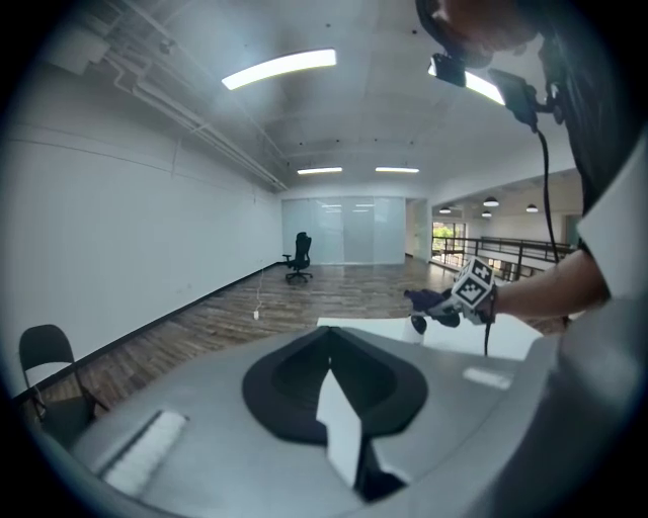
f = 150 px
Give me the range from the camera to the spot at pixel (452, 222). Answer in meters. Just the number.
4.12
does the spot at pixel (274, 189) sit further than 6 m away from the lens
no
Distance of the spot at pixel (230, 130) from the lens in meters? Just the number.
2.11
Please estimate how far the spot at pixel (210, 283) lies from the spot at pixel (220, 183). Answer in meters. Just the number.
1.84
